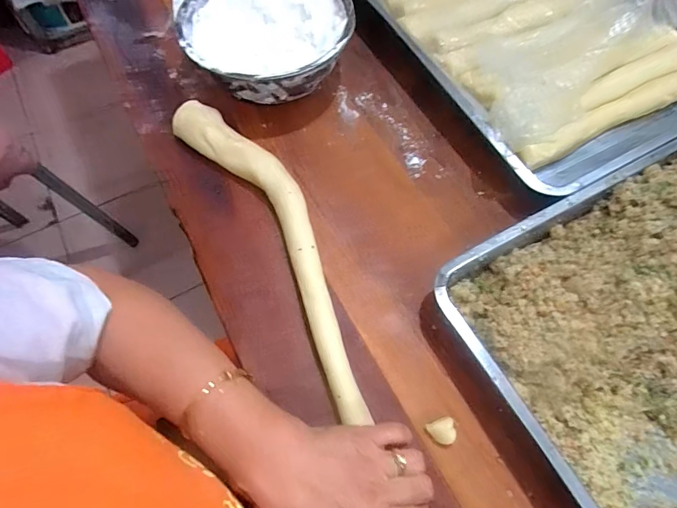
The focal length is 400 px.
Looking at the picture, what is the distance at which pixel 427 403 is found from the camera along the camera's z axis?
0.39 meters

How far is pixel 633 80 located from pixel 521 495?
52.6cm

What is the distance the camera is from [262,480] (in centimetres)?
28.9

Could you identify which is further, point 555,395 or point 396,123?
point 396,123

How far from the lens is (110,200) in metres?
1.33

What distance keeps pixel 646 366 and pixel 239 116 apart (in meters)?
0.54

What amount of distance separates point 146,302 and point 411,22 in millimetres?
520

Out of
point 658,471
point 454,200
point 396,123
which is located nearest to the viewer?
point 658,471

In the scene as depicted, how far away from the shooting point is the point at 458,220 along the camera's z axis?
0.48m

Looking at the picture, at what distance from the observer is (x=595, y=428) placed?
35.4 cm

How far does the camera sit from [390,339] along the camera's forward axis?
0.42 metres

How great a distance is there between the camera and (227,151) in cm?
49.2

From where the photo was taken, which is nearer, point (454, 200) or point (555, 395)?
point (555, 395)

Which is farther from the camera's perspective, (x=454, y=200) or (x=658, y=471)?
(x=454, y=200)

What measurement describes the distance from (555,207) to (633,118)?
0.21 metres

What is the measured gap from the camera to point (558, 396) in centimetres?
37.8

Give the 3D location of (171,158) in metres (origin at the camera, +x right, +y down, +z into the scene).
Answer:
(-0.218, -0.125, 0.524)

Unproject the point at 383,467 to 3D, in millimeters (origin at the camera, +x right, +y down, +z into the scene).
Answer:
(35, 167, 314)

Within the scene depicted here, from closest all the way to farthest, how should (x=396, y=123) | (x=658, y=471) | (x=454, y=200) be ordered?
(x=658, y=471) → (x=454, y=200) → (x=396, y=123)

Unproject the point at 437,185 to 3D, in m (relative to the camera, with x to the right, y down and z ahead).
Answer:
(0.124, -0.086, 0.504)

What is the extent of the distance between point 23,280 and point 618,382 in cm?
47.9

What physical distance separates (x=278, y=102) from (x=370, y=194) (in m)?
0.18

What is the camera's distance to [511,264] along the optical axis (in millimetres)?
414
